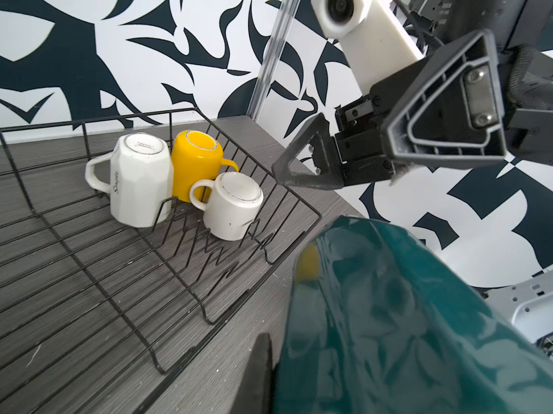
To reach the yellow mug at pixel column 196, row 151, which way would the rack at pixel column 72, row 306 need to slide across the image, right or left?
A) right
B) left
A) right
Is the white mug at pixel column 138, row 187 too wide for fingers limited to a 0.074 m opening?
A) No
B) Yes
B) Yes
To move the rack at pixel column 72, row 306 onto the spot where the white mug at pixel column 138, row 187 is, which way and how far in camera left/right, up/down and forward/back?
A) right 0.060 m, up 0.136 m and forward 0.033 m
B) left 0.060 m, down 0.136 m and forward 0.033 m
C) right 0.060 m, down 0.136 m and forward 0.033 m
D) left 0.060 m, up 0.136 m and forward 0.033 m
A) right 0.060 m, up 0.136 m and forward 0.033 m
